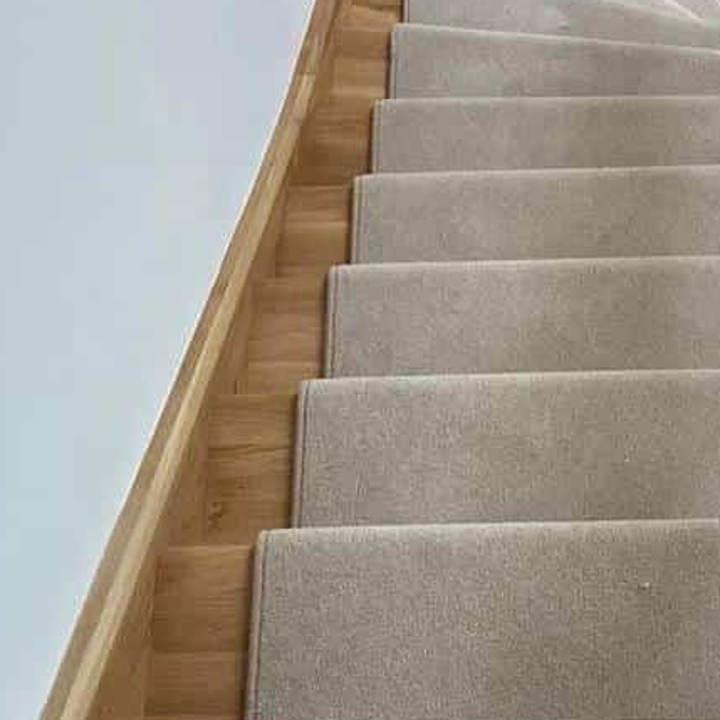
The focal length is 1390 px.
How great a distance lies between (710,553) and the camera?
146cm

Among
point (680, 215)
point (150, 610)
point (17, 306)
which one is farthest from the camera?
point (680, 215)

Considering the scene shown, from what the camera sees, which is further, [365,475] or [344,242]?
[344,242]

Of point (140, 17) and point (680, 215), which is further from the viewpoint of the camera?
point (680, 215)

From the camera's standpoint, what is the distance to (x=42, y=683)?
1419 mm

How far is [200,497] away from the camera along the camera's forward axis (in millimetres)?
1800

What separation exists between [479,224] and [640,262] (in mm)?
324

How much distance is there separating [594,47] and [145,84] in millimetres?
1320

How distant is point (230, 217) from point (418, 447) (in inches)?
21.5

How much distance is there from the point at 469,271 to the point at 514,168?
1.73 ft

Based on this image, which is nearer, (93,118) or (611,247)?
(93,118)

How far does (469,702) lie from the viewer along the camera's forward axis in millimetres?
1456

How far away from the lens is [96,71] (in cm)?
150

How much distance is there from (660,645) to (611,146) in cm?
120

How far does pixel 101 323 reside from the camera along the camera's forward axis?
1.54m

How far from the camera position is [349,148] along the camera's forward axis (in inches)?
100

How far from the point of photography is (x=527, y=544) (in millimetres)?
1511

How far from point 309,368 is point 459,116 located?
0.72 metres

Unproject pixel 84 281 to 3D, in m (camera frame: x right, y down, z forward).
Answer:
(-0.28, -0.08, 1.49)

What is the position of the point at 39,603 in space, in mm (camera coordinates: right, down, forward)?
(-300, 228, 1405)

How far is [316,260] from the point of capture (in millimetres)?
2256

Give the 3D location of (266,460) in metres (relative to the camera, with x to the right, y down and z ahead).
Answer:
(-0.11, 0.12, 1.79)

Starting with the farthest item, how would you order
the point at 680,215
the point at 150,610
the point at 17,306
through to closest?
the point at 680,215
the point at 150,610
the point at 17,306
